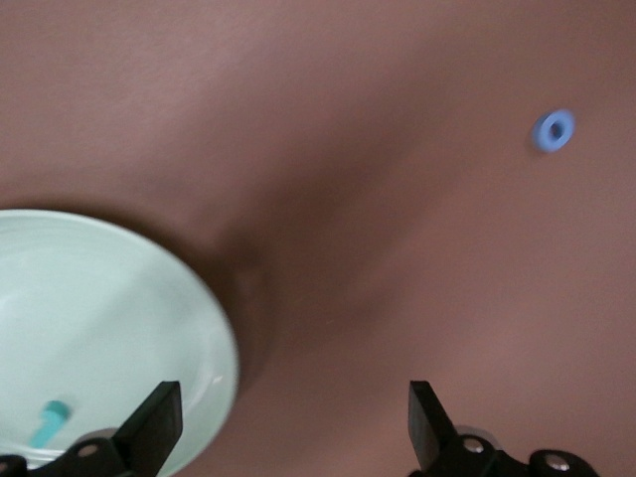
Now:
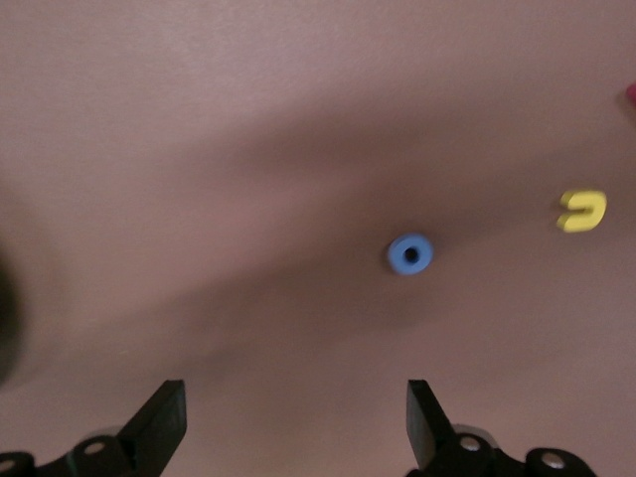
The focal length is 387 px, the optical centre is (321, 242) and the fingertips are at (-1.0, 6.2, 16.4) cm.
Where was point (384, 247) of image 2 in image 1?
[529, 133]
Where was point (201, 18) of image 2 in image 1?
out of view
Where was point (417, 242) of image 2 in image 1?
[559, 115]
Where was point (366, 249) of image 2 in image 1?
[514, 141]
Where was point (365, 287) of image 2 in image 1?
[521, 177]
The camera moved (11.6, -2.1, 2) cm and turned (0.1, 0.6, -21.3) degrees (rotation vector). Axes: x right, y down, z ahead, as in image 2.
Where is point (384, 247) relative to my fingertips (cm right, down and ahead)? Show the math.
In image 1: (529, 133)
Lens distortion: small
Corrected for the turn = (529, 133) rotated by (-0.1, -0.6, 21.3) degrees = (549, 216)
Shift in x = 549 - 384 = 165 px
Pixels from centre = 549 - 321 = 228 px
Depth = (focal length * move right - pixels from centre * move ahead) / shift = (387 * 11.6 - 228 * 2) / 165 = (4489.2 - 456) / 165 = 4033.2 / 165 = 24.4 cm
Right of the camera = (x - centre x) * depth / focal length = (384 - 321) * 24.4 / 387 = 4.0 cm
Down from the camera = (y - centre y) * depth / focal length = (247 - 242) * 24.4 / 387 = 0.3 cm
From the fingertips = (right, down, depth) - fingertips = (4.0, 0.3, 24.4) - (-1.0, 6.2, 16.4) = (5.0, -5.9, 8.0) cm
Is that point where the fingertips would close? no
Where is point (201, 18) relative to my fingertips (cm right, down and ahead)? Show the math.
In image 1: out of view, so can't triangulate
Depth by eye: about 18.4 cm
Right of the camera: about -5.8 cm
Down from the camera: about -10.8 cm
From the fingertips = (right, down, depth) - fingertips = (-5.8, -10.8, 18.4) - (-1.0, 6.2, 16.4) = (-4.8, -17.0, 2.0) cm
Is that point where the fingertips would close? no
